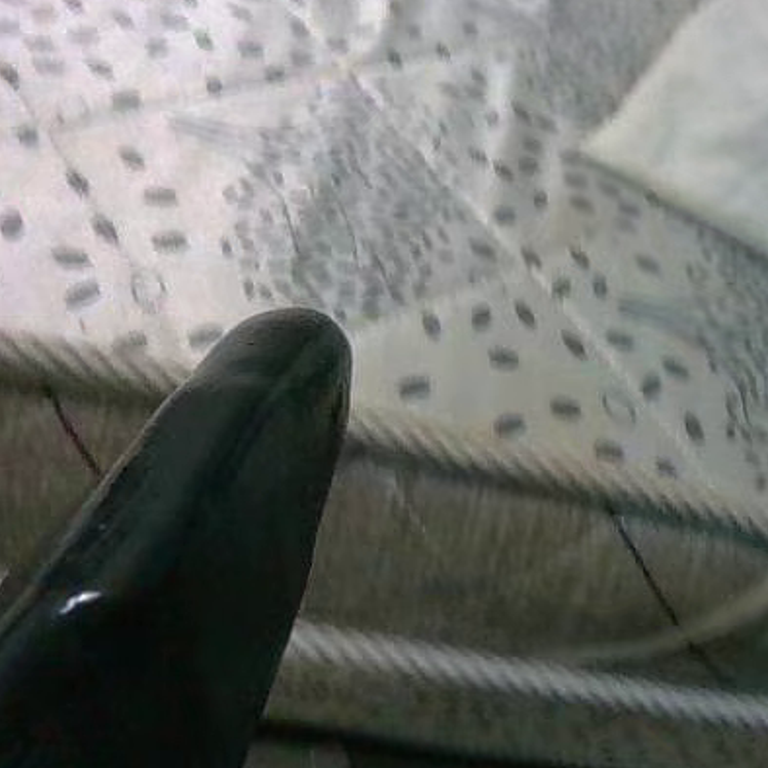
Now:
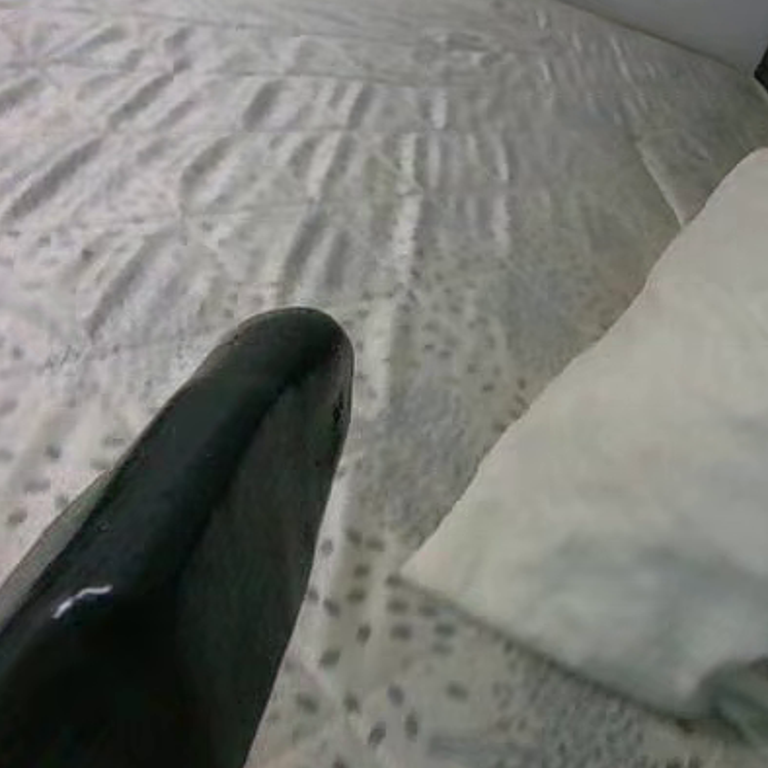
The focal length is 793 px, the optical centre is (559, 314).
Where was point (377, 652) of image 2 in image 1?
[556, 216]
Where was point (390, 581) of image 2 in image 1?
[566, 158]
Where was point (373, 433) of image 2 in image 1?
[534, 28]
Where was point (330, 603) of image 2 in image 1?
[501, 167]
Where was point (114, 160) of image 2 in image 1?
out of view
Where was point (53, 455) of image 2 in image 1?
out of view
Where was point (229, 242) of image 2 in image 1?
out of view
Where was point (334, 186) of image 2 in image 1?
out of view
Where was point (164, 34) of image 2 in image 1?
out of view
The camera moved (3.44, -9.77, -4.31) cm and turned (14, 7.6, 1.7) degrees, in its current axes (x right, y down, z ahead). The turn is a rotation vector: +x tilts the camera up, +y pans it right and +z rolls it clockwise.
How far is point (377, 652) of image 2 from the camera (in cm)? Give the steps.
In image 1: (556, 216)
Lens distortion: small
Without the rotation = (556, 216) rotated by (-14, -7.6, -1.7) degrees = (450, 413)
Shift in y = 413 - 652 = -239 px
Pixels from centre = 413 - 314 = 99 px
Depth = (focal length * move down - pixels from centre * move ahead) / shift = (793 * (-9.77) - 99 * (-4.31)) / (-239) = (-7747.61 - (-426.69)) / (-239) = -7320.92 / (-239) = 30.6 cm
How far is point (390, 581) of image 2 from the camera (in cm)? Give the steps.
In image 1: (566, 158)
Lens distortion: small
Without the rotation = (566, 158) rotated by (-14, -7.6, -1.7) degrees = (459, 355)
Shift in y = 355 - 581 = -226 px
Pixels from centre = 355 - 314 = 41 px
Depth = (focal length * move down - pixels from centre * move ahead) / shift = (793 * (-9.77) - 41 * (-4.31)) / (-226) = (-7747.61 - (-176.71)) / (-226) = -7570.9 / (-226) = 33.5 cm
